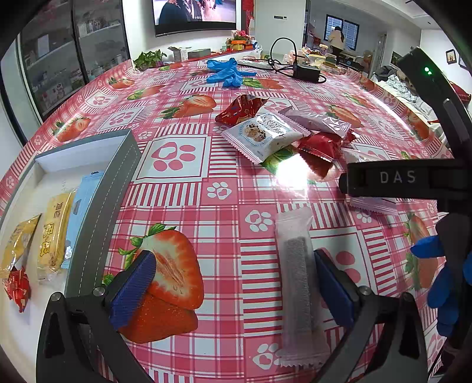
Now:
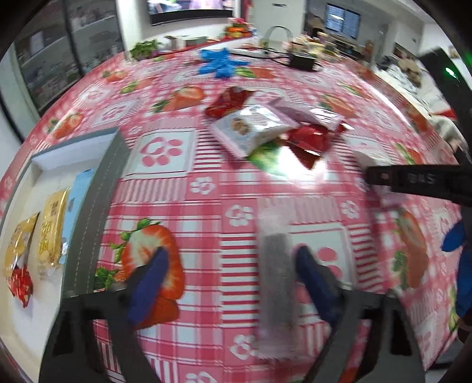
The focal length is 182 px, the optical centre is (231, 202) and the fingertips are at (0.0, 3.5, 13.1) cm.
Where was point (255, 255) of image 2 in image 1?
[276, 261]
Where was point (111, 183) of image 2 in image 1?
[121, 186]
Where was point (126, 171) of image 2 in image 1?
[137, 175]
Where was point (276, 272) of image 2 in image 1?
[299, 276]
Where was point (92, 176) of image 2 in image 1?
[100, 178]
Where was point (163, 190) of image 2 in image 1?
[177, 195]
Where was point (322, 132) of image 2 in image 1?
[333, 139]
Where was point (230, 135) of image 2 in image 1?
[245, 141]
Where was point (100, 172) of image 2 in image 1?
[109, 174]
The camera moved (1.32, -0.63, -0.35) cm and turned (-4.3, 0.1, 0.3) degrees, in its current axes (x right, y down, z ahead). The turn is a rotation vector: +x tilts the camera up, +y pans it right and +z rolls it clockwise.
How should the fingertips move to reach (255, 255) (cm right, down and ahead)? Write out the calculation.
Match in image 1: (276, 261)
Lens distortion: small
Corrected for the turn = (276, 261) rotated by (4.3, -0.1, -0.3) degrees = (275, 246)
Shift in x = 275 - 255 = 20 px
Pixels from centre = 275 - 231 = 44 px
Depth = (focal length · move right - pixels from centre · move ahead) / shift = (182 · 1.32 - 44 · (-0.35)) / 20 = (240.24 - (-15.4)) / 20 = 255.64 / 20 = 12.8 cm
Right of the camera ≈ 1.7 cm
Down from the camera ≈ 3.9 cm
Offset = (right, down, depth) - fingertips = (1.7, 3.9, 12.8) - (0.0, 3.5, 13.1) = (1.7, 0.4, -0.3) cm
Between the fingers? yes
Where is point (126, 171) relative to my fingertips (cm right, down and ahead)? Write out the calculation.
Match in image 1: (137, 175)
Lens distortion: too large to triangulate
Depth by eye ≈ 15.9 cm
Right of the camera ≈ -10.6 cm
Down from the camera ≈ -3.1 cm
Offset = (right, down, depth) - fingertips = (-10.6, -3.1, 15.9) - (0.0, 3.5, 13.1) = (-10.6, -6.6, 2.8) cm
Between the fingers? no
